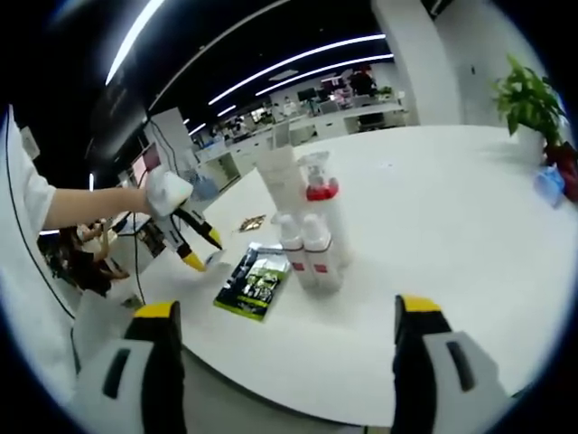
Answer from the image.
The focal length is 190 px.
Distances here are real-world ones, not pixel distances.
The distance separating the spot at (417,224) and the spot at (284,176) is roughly 10 inches.
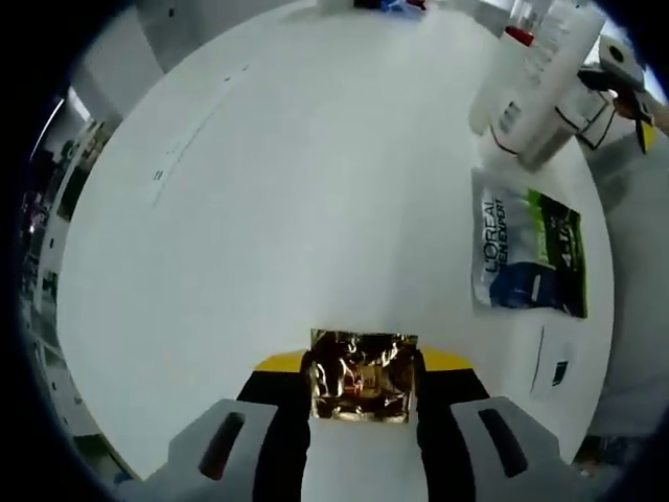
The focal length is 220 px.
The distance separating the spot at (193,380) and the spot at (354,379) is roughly 5 inches.
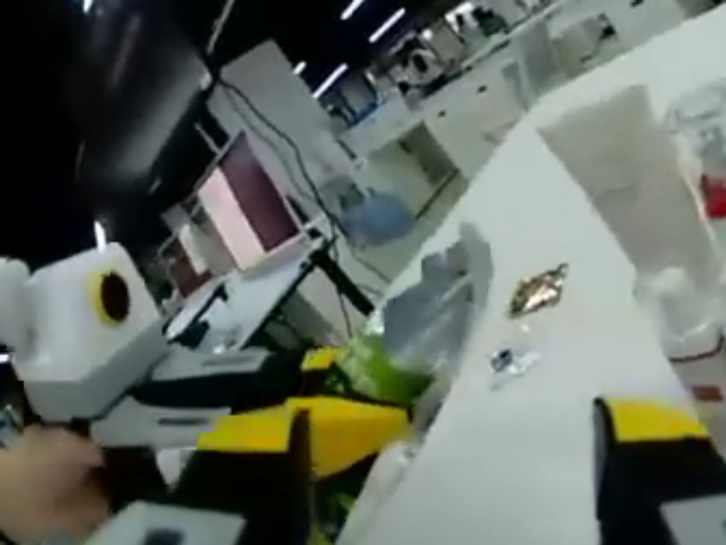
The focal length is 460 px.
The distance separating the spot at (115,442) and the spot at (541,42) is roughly 88 inches.
